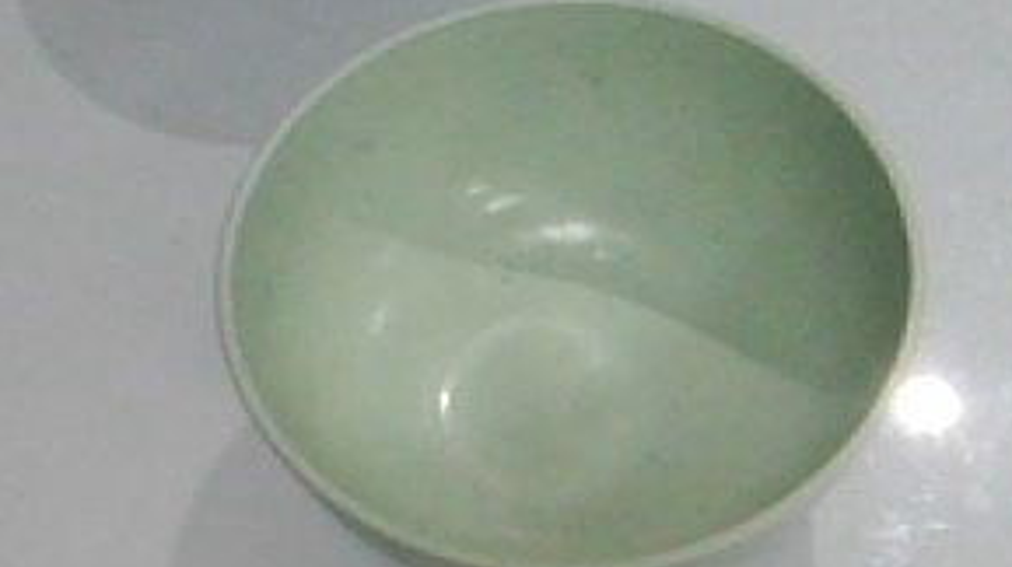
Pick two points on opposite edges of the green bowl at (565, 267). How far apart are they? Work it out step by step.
Physical size: about 13.1 cm
Edge pixels: (222, 288), (908, 288)
Size in the image = 908 - 222 = 686 px
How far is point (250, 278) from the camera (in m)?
0.340
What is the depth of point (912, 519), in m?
0.382
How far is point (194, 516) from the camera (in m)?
0.384
